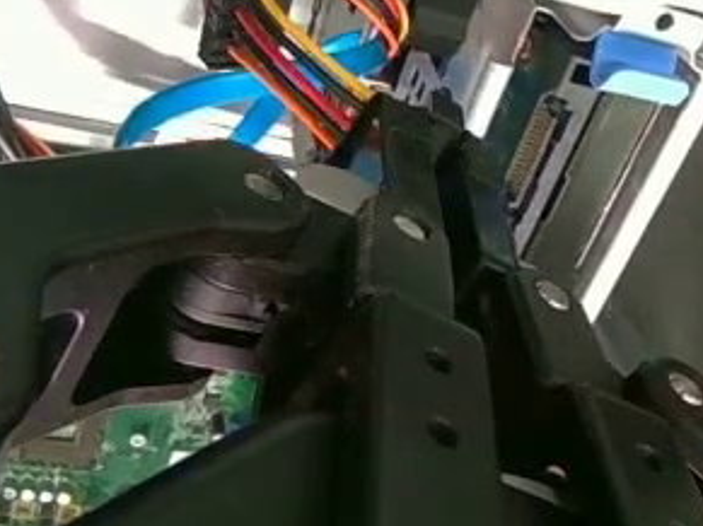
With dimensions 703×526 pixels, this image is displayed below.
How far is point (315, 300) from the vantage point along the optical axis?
4.50 inches

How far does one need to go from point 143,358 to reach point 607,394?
0.166 feet

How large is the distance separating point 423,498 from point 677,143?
0.441 ft

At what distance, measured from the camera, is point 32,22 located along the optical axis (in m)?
0.310

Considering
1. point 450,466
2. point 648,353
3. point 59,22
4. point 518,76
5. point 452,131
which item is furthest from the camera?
point 59,22

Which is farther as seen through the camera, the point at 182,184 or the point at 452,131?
the point at 452,131

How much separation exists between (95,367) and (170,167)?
23mm

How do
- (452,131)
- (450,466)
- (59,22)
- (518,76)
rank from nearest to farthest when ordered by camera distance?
(450,466)
(452,131)
(518,76)
(59,22)

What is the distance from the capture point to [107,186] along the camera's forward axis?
97 millimetres

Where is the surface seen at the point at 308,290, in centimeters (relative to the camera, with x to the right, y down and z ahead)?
(-0.5, 0.3, 11.4)

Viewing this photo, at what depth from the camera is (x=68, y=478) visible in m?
0.407

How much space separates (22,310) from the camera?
77mm

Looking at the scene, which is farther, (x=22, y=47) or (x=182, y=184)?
(x=22, y=47)

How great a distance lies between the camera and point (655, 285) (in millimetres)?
285

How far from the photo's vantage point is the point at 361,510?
0.071 meters

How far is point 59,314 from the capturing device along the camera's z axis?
3.72 inches

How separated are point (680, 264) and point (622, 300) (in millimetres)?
33

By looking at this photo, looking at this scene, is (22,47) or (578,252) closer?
(578,252)

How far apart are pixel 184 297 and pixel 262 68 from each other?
6.7 cm

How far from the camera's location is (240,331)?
112mm

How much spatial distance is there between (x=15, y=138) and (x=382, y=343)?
19.0cm

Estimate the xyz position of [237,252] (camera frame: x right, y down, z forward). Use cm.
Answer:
(-1.2, -0.1, 10.6)

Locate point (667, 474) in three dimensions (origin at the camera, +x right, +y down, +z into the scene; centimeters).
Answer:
(3.0, 2.0, 9.3)
